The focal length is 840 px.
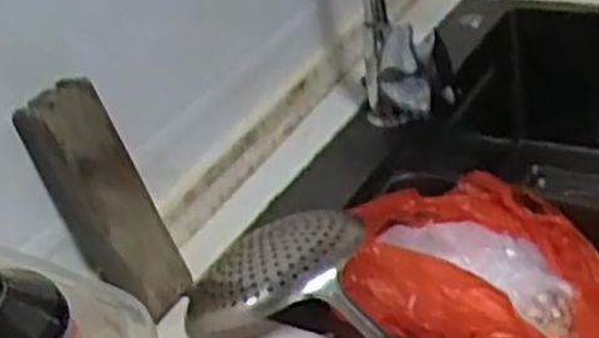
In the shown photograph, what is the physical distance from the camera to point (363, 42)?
3.454 ft

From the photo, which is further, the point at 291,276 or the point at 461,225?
the point at 461,225

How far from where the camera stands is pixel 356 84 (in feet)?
3.32

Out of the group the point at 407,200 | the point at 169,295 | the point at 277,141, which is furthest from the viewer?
the point at 277,141

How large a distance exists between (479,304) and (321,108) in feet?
1.23

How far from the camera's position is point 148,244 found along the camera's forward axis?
696mm

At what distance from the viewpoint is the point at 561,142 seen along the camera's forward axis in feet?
3.83

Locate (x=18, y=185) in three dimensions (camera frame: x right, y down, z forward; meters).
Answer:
(-0.221, 0.014, 0.690)

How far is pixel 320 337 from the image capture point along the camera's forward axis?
67.3cm

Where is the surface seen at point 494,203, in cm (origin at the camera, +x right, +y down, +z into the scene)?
(19.3, 3.4, 81.6)

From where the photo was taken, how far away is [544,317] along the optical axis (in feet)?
2.46

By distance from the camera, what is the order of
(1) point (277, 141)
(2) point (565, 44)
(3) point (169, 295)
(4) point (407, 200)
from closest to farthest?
(3) point (169, 295) → (4) point (407, 200) → (1) point (277, 141) → (2) point (565, 44)

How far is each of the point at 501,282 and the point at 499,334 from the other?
0.14 meters

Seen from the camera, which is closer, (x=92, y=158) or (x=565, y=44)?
(x=92, y=158)

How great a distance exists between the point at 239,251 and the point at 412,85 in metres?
0.29

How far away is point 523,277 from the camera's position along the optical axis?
2.541 feet

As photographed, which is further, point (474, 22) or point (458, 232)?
point (474, 22)

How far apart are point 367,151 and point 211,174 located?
7.00 inches

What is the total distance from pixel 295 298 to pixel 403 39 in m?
0.37

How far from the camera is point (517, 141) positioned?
119.1 centimetres

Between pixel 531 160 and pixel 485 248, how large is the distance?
43.7 cm

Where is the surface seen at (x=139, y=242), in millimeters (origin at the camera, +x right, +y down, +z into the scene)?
(-128, 59, 691)

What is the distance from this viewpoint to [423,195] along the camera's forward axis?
847 millimetres
